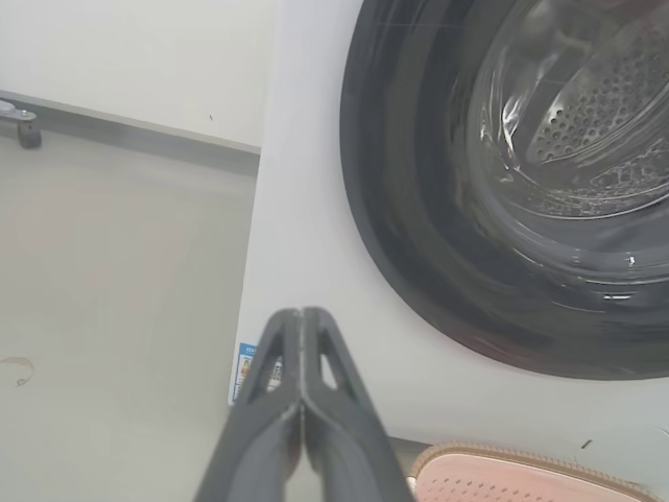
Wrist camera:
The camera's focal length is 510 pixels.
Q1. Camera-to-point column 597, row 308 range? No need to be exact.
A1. 478 millimetres

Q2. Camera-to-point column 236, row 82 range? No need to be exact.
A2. 1131 millimetres

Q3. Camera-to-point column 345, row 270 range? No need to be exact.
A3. 513 millimetres

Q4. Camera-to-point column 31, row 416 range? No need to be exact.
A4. 617 millimetres

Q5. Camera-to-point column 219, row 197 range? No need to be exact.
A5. 1162 millimetres

